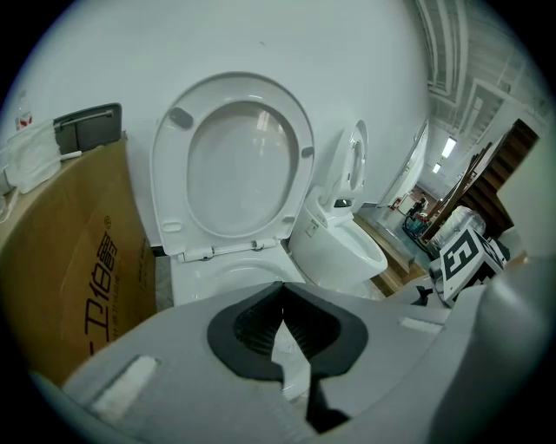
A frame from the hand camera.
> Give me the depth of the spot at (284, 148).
0.27 m
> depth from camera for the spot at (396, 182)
2.04 m
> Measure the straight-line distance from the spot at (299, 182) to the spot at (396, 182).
2.91 m
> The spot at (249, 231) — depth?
0.35 m
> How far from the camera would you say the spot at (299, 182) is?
0.33 m
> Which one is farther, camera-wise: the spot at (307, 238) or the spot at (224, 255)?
the spot at (307, 238)
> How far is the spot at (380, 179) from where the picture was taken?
1.49 m
